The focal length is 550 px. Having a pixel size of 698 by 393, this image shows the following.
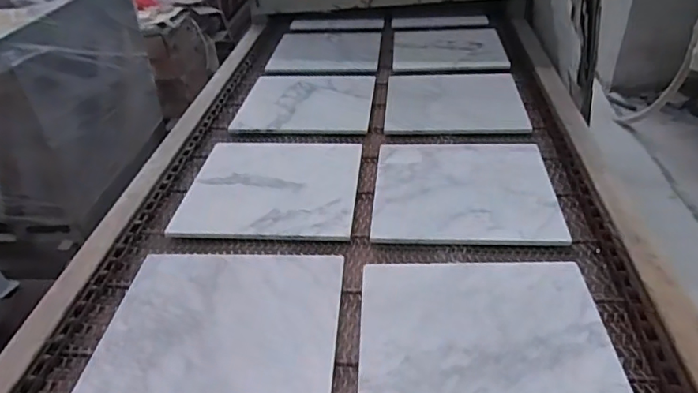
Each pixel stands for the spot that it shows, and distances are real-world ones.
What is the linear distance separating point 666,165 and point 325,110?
65.16 inches

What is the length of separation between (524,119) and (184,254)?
2.430ft

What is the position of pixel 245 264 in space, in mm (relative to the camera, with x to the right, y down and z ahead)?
(-152, 101, 816)

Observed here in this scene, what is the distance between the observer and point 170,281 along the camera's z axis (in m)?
0.790

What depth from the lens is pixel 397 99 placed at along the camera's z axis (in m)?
1.276

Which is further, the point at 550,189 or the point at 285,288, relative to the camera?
the point at 550,189

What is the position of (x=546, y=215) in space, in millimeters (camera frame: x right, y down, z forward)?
(308, 30, 862)

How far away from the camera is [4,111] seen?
149.4 centimetres

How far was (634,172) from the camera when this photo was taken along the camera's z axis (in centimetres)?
214.8

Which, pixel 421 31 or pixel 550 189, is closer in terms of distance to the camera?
pixel 550 189

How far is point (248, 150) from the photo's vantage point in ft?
3.618

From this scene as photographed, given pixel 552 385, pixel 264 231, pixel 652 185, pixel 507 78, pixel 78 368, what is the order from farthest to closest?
pixel 652 185 → pixel 507 78 → pixel 264 231 → pixel 78 368 → pixel 552 385

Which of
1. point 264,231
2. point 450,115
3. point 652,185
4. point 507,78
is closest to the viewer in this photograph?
point 264,231

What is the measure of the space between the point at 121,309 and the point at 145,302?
3.3 centimetres

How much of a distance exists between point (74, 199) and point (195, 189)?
1.022 m

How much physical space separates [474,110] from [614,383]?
71.6cm

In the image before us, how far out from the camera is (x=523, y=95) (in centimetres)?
124.2

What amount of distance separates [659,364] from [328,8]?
1439mm

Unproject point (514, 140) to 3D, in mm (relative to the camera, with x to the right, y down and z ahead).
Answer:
(324, -109, 1082)

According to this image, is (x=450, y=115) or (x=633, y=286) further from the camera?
(x=450, y=115)

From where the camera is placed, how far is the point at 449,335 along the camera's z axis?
2.250ft

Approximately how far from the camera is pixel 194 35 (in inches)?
102.71

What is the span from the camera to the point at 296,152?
1.086 metres
